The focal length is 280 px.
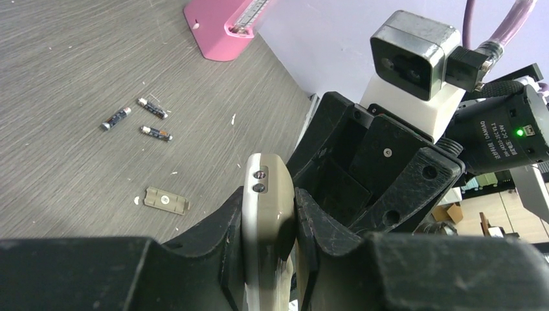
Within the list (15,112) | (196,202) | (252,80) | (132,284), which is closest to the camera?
(132,284)

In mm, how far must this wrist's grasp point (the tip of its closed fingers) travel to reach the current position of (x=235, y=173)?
330

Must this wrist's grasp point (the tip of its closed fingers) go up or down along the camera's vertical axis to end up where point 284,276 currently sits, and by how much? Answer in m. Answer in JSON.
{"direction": "down", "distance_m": 0.033}

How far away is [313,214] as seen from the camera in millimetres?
98

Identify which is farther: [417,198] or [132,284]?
[417,198]

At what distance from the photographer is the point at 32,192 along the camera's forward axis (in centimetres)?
26.8

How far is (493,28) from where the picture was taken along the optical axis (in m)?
0.569

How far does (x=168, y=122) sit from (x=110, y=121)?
0.276ft

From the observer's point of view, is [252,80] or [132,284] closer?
[132,284]

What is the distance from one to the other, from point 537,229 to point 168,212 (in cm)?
357.2

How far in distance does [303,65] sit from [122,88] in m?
0.480

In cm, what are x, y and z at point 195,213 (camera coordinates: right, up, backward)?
(-11.1, -8.0, -39.1)

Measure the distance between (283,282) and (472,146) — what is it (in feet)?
0.581

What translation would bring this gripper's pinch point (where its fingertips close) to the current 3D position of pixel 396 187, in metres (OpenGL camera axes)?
(0.074, 0.000, -0.013)

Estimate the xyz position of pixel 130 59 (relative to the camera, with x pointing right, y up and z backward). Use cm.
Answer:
(-20.5, 13.8, -39.6)

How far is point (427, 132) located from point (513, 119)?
0.068 m

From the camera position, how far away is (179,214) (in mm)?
373

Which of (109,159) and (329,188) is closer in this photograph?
(329,188)

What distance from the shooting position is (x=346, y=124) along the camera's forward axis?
0.197 meters

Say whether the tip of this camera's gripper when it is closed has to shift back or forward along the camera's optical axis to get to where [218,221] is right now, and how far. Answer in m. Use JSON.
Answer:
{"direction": "back", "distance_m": 0.058}

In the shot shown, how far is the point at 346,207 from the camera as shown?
20.7 cm

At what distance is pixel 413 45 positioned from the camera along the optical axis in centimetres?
14.4

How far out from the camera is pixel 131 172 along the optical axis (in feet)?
1.130

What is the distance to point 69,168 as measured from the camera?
0.297 m

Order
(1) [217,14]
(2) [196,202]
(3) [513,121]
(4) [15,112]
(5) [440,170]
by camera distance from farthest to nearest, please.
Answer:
(1) [217,14], (2) [196,202], (4) [15,112], (3) [513,121], (5) [440,170]

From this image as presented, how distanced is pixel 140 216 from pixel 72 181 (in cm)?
8.1

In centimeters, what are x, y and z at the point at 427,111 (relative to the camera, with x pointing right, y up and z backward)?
(9.2, 2.7, -16.7)
